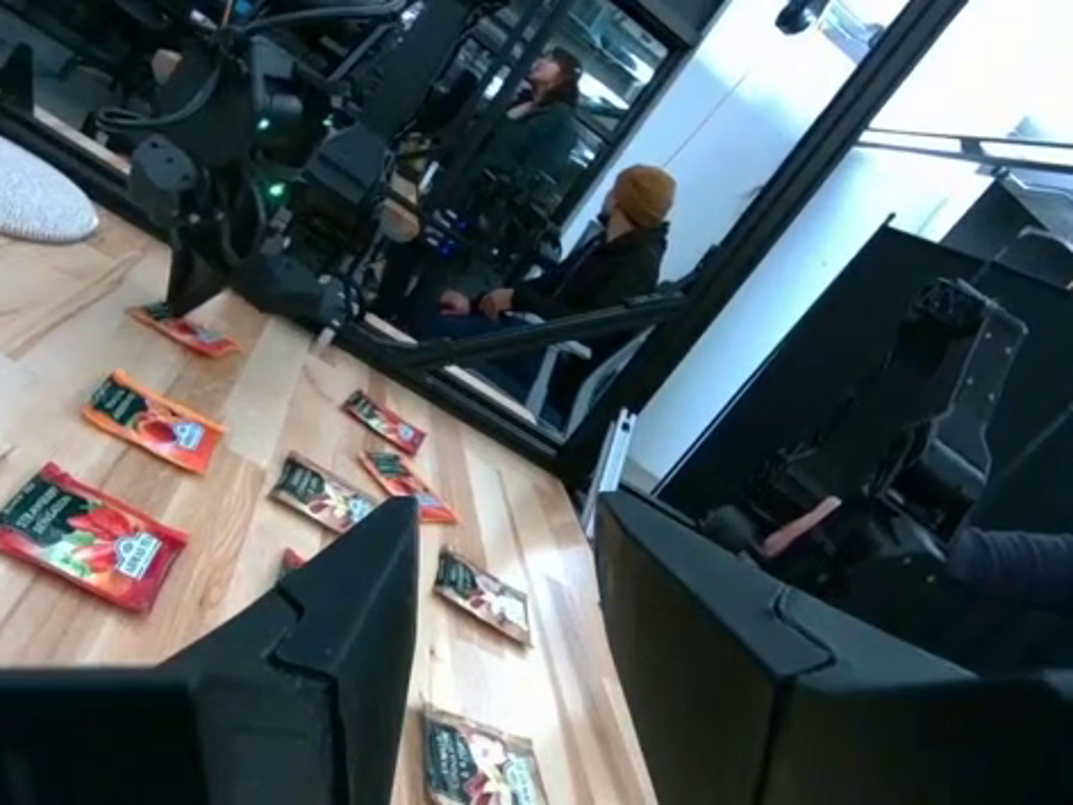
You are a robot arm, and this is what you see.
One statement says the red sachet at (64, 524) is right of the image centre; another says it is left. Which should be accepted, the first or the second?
the second
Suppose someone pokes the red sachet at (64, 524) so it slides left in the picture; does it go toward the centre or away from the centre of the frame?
away from the centre
